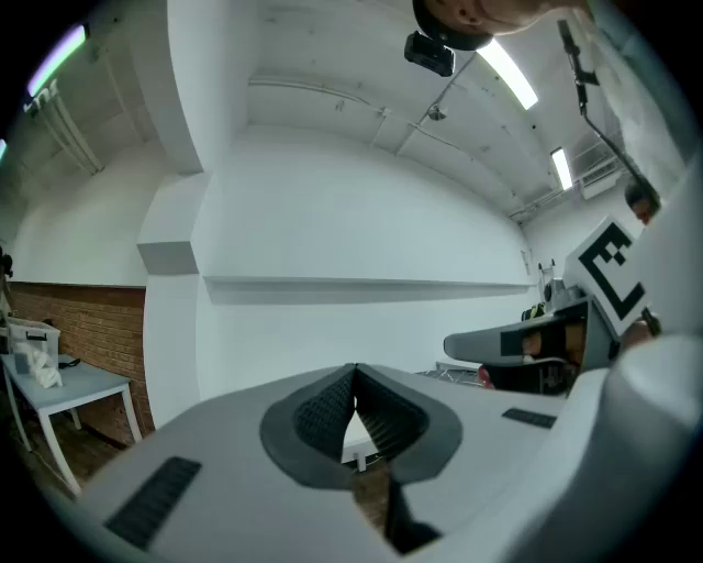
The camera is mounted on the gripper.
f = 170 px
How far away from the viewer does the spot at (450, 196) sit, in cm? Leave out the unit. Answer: 184.7
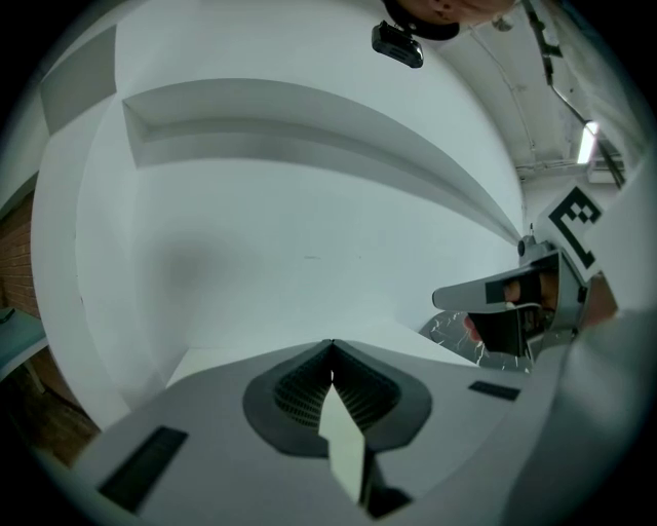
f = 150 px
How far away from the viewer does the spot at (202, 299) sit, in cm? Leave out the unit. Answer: 36.6
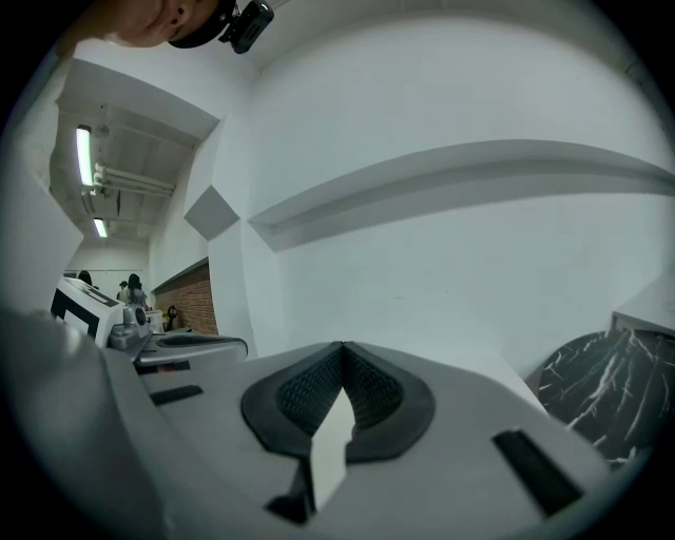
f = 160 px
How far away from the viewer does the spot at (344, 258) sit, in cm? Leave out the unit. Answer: 64.6
